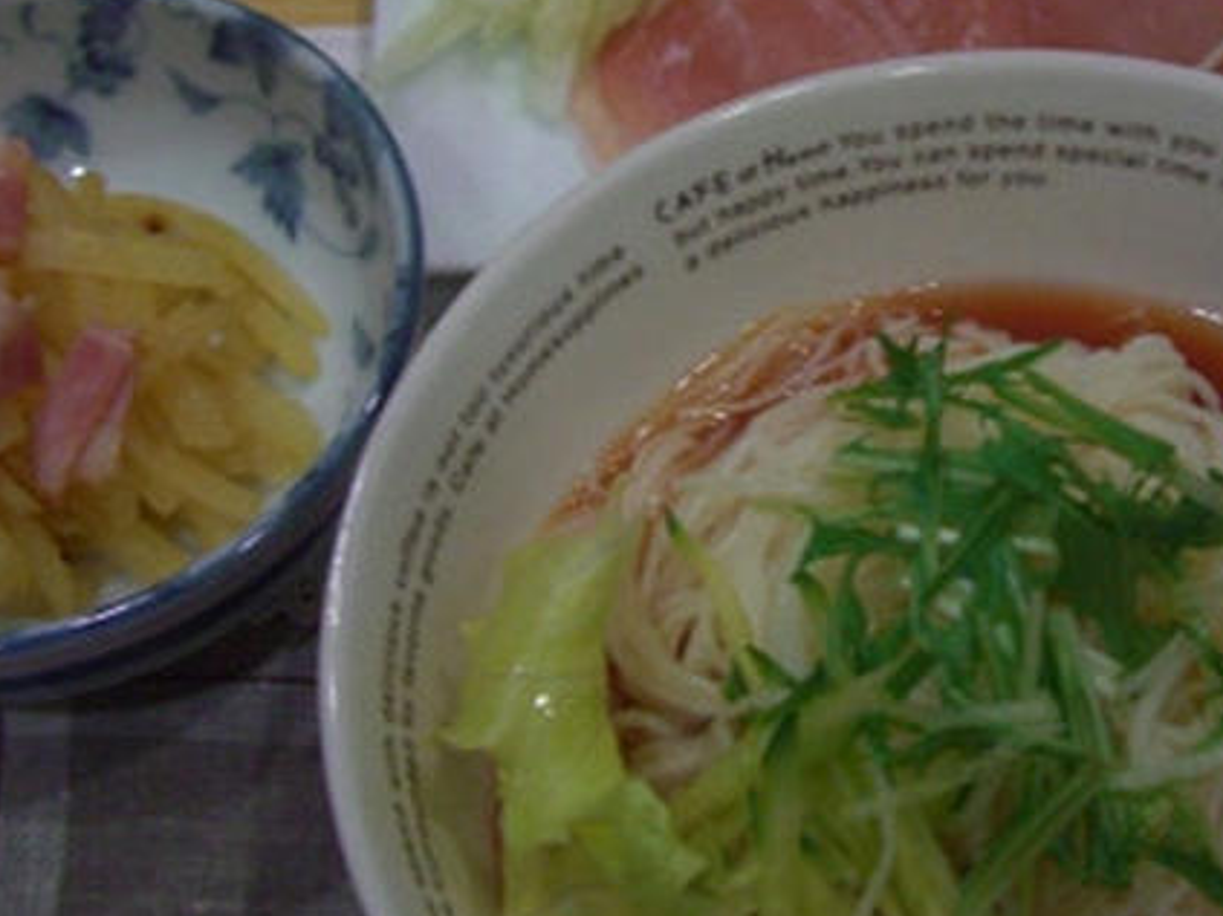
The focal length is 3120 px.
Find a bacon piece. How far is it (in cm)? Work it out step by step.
Position in the image: (85, 411)
Edges: (56, 498), (114, 330)
Size in the image = √((114 - 56)² + (498 - 330)²) = 178 px
Physical size ≈ 2.3 cm
Depth = focal length × physical size / size in the image = 3120 × 2.3 / 178 = 40.3 cm
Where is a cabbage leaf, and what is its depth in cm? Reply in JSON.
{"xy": [573, 781], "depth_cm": 34.8}
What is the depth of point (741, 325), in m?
0.40
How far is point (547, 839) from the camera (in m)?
0.35
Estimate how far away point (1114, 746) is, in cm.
35.3
